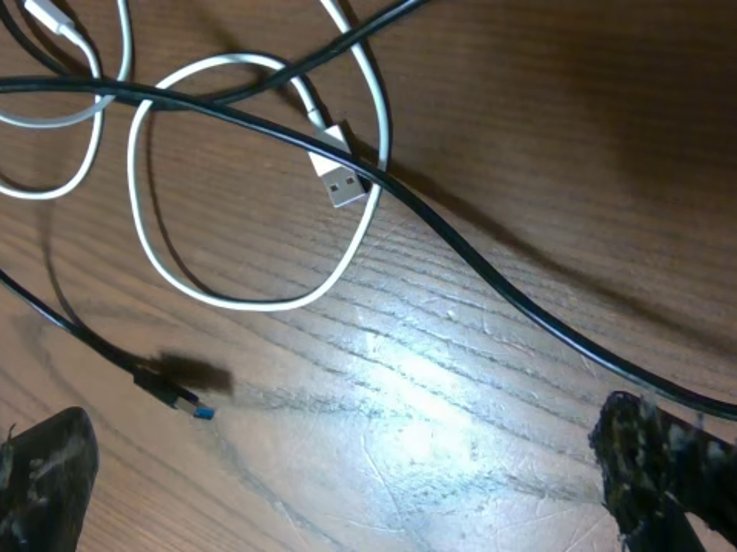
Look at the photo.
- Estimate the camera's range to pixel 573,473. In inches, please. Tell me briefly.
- From where the picture was taken, pixel 573,473 is about 6.7 in away.
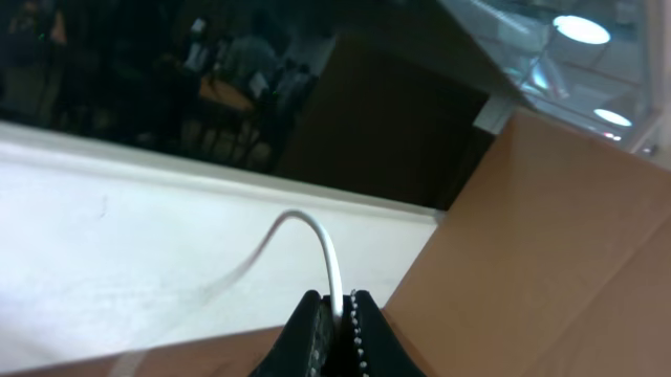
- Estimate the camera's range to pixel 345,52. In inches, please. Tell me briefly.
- From where the picture was taken, pixel 345,52 is about 24.6 in away.
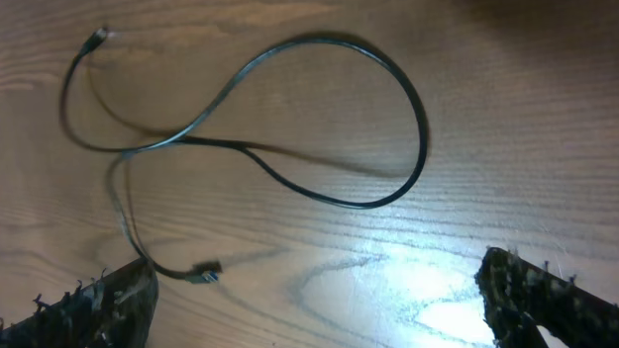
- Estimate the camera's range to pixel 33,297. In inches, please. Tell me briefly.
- From where the picture was taken, pixel 33,297 is about 20.1 in away.
